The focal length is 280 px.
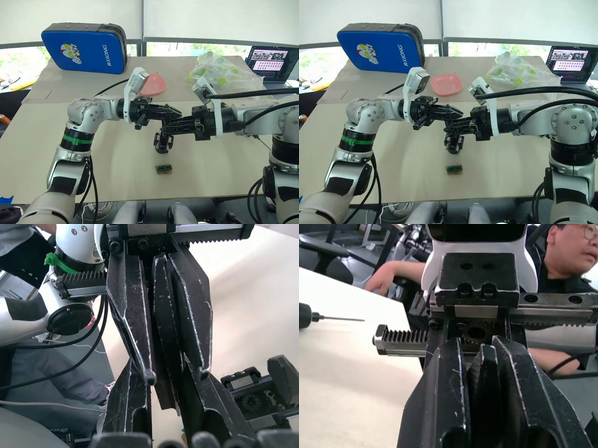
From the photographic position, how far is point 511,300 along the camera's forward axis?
116mm

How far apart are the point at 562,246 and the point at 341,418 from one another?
81.3 centimetres

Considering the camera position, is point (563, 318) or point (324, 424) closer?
point (563, 318)

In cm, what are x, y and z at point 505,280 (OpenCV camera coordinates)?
(2.4, -2.4, 11.6)

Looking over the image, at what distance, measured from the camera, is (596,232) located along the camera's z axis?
2.686ft

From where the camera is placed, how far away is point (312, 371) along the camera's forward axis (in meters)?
0.35

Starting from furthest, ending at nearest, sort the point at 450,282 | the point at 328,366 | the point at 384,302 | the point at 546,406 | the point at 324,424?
the point at 384,302 → the point at 328,366 → the point at 324,424 → the point at 450,282 → the point at 546,406

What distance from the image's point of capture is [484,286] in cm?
11.4

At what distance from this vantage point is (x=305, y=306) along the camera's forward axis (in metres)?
0.40

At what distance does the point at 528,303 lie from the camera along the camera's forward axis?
13.1 centimetres

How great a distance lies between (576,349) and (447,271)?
234mm

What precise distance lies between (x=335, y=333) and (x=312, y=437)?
0.20 metres

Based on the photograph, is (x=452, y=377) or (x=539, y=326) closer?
(x=452, y=377)

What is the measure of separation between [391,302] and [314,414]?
0.39 m

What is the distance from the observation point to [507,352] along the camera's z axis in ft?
0.26

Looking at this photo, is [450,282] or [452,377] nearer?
[452,377]

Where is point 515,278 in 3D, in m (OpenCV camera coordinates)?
(0.028, -0.025, 0.117)

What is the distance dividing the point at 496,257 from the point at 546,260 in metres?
0.84

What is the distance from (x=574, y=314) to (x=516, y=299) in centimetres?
3.4

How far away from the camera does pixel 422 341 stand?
15.0 centimetres

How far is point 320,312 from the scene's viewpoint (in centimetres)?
46.5

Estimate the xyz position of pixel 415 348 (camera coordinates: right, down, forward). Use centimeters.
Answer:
(-1.8, 0.7, 15.2)

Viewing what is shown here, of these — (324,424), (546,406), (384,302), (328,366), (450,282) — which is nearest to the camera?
(546,406)
